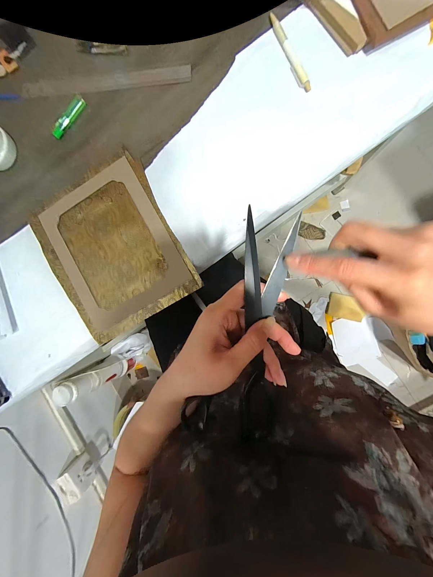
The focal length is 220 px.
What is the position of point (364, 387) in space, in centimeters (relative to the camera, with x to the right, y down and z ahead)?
(15.5, 10.4, 23.5)

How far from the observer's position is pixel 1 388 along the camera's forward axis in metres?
0.424

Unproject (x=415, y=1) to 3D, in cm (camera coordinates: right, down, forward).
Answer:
(27.1, -39.2, 30.5)

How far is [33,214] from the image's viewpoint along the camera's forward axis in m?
0.415

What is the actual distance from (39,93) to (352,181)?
110.9cm

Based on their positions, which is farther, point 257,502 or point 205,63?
point 205,63

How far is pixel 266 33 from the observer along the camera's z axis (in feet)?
1.181

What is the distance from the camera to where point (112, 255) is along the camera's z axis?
1.313 ft

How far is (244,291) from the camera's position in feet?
0.690

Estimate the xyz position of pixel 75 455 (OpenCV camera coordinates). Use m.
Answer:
(-0.472, 0.562, 0.749)

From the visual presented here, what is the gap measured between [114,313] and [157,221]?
17.9cm

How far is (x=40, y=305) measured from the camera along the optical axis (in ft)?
1.364

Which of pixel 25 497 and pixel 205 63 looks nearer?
pixel 205 63

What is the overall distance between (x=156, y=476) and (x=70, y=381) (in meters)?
0.726

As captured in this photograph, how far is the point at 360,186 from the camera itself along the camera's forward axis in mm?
998

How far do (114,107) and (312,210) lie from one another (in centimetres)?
87.5

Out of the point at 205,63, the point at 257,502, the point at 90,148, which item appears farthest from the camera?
the point at 90,148

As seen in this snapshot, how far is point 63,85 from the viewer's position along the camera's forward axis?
41.1 centimetres

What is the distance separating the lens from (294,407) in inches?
9.43

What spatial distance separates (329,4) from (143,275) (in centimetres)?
50.2

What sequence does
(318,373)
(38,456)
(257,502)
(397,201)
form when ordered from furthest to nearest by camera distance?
(397,201) → (38,456) → (318,373) → (257,502)

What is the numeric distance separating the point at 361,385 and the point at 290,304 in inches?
10.21
